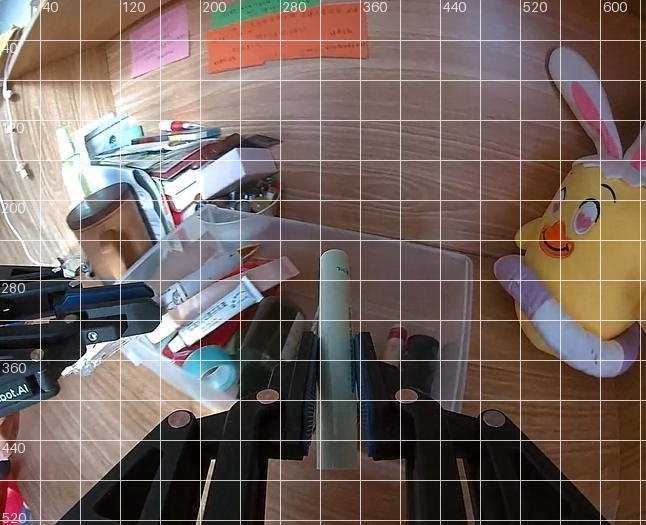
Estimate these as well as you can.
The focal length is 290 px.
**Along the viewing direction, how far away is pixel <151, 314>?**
around 0.123 m

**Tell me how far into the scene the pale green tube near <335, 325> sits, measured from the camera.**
around 0.120 m

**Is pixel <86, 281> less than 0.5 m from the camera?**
yes

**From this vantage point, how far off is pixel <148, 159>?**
around 0.261 m

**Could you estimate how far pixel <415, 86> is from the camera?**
around 0.232 m

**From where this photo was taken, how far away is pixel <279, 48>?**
around 0.252 m

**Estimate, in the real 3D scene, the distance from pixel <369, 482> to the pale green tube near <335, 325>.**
around 0.119 m

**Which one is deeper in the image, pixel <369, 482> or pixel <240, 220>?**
pixel <240, 220>

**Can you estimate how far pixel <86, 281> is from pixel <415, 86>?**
around 0.487 m

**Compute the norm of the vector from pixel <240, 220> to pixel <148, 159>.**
around 0.136 m

